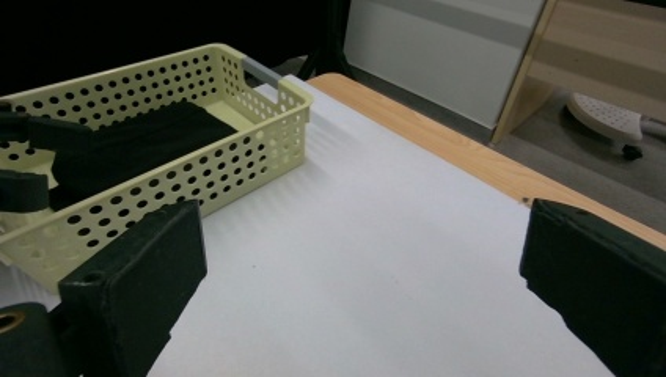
Question: Tell me how far into the scene point 110,101 sits, measured from the camera.
Answer: 40.5 cm

Question: How far away does point 607,153 sit from the point where this was shot?
Answer: 143.4 cm

Question: Looking at this photo, would you say point 592,184 is nearer to the camera than point 231,62? Yes or no?
Answer: no

Question: Please report the distance between the lens and point 161,60.
Answer: 42.0 cm

